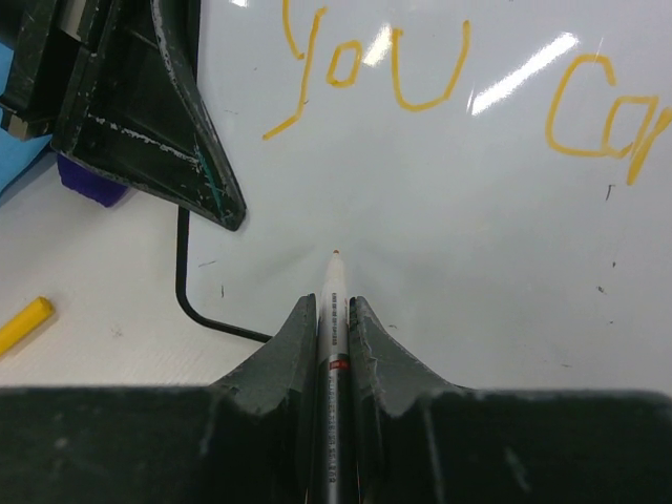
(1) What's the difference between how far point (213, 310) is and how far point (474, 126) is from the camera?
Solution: Approx. 7.5 centimeters.
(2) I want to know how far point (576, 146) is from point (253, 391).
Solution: Approx. 17.2 centimeters.
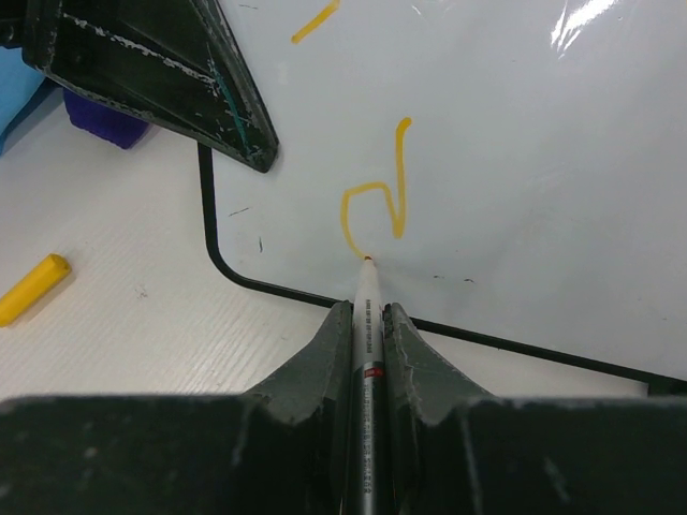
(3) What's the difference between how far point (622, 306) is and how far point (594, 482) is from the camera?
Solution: Approx. 16.0 centimeters.
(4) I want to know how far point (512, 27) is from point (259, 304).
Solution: Approx. 16.8 centimeters.
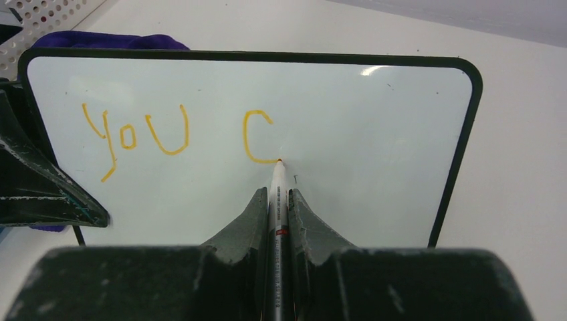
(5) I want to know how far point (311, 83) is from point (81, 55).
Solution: Approx. 14.8 centimeters.
